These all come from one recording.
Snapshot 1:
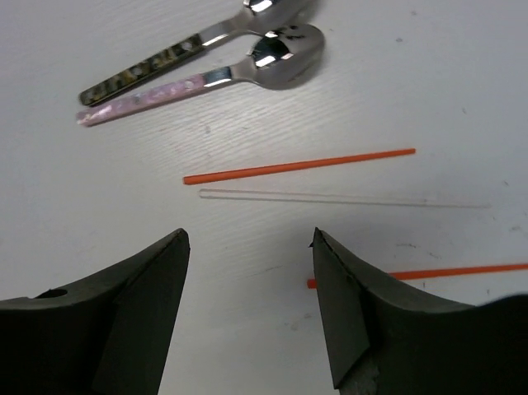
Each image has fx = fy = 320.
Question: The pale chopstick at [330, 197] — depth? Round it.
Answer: 26 centimeters.

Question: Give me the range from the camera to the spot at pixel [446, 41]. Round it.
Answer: 24 centimeters.

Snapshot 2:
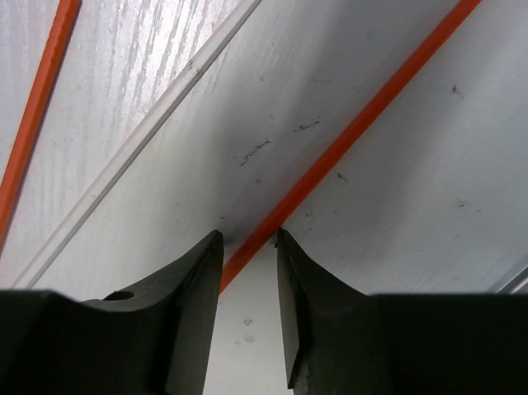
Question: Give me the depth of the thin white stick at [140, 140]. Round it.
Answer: 12 centimeters.

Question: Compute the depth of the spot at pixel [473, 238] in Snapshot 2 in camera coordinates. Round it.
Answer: 15 centimeters.

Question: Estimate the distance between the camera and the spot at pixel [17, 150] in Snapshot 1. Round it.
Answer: 29 centimeters.

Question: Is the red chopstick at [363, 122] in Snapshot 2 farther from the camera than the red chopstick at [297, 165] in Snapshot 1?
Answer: No.

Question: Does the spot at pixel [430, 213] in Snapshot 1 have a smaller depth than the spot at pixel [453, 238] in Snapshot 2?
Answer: No.

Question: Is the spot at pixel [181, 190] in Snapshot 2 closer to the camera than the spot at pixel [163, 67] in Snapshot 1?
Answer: Yes.

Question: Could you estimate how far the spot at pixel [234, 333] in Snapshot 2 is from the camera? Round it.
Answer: 18 centimeters.

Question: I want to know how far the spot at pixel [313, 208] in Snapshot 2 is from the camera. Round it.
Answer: 14 centimeters.

